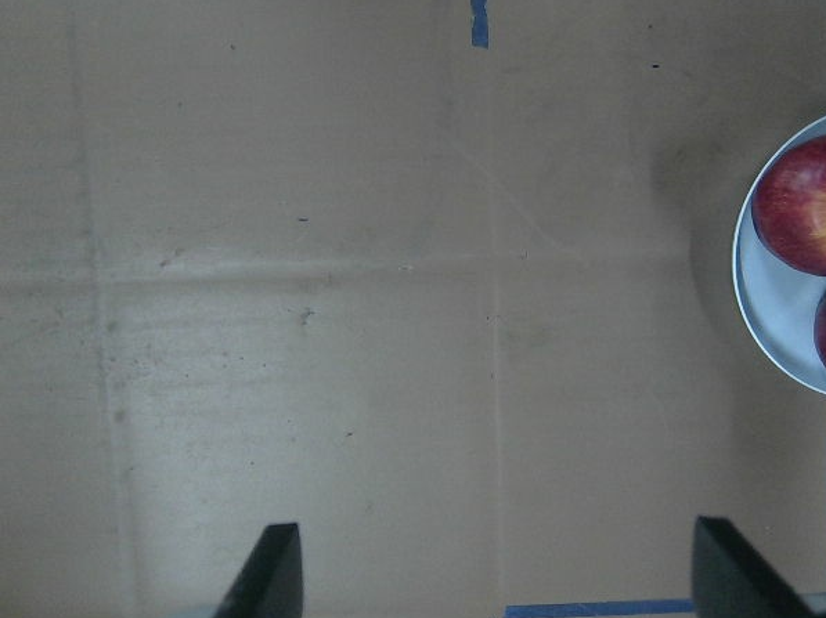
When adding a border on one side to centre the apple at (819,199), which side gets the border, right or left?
right
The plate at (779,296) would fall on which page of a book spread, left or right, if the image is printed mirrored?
left
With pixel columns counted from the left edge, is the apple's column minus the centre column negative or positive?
positive
